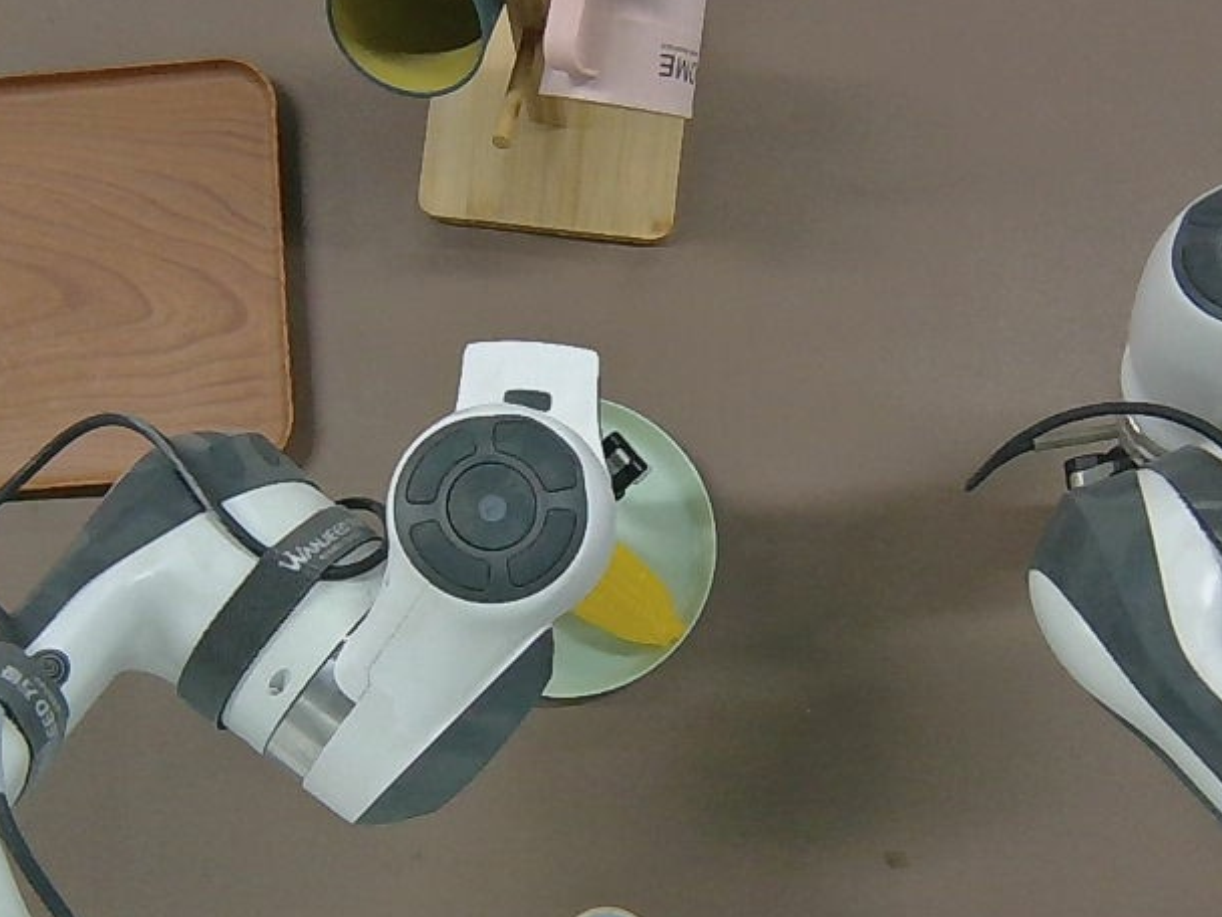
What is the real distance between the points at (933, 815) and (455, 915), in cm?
29.8
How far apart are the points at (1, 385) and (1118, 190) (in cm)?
71.1
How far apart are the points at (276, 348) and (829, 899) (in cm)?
47.8
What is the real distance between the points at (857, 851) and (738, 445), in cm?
25.9
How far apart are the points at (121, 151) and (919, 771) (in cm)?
63.2
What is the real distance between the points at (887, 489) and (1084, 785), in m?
0.217
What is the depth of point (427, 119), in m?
0.874
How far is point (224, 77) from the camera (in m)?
0.872
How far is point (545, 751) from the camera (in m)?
0.843
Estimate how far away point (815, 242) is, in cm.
87.5
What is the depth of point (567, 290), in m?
0.872
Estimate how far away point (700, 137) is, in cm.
87.7
